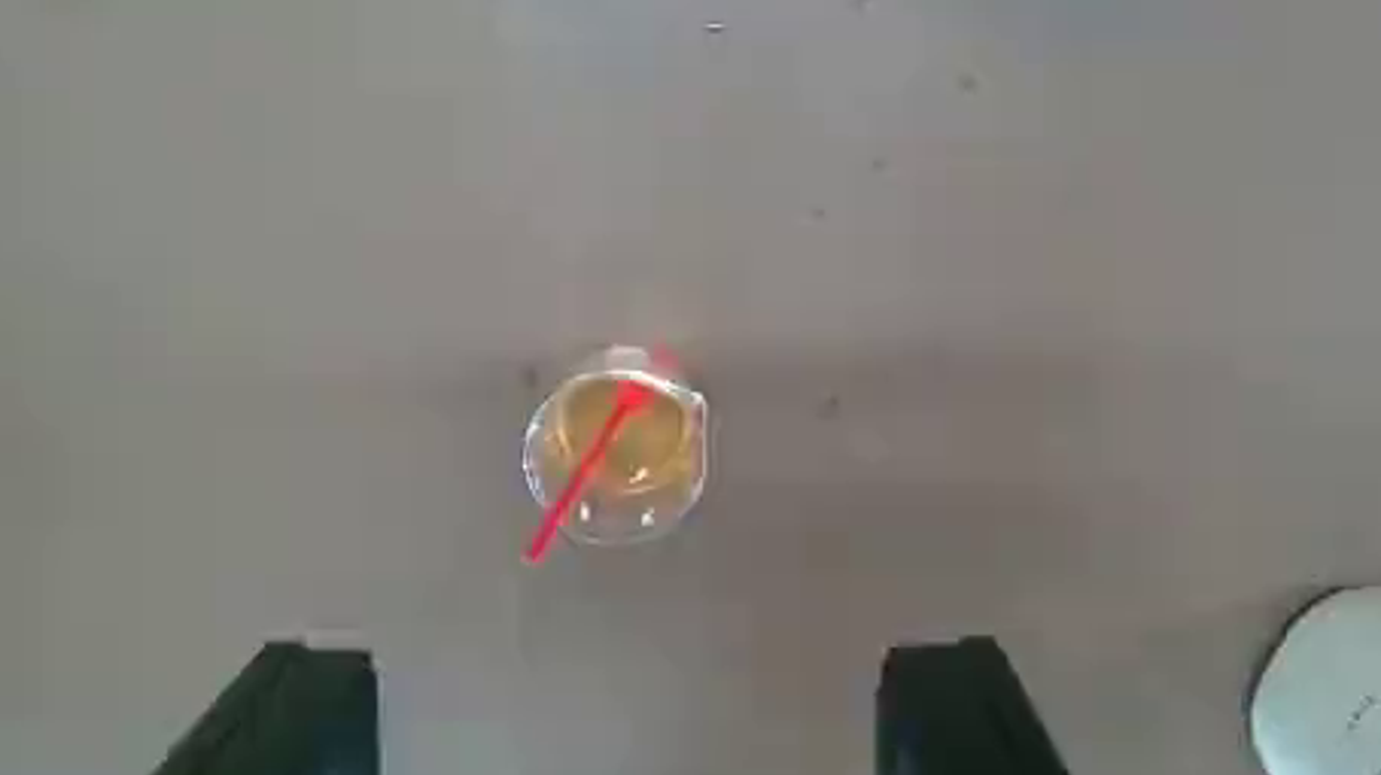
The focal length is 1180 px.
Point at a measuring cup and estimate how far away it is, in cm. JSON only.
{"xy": [652, 472], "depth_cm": 57.3}
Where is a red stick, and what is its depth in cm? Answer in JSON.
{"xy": [631, 396], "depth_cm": 57.5}
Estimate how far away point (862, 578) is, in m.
0.613
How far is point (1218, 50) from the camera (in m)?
0.574
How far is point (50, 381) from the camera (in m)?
0.596
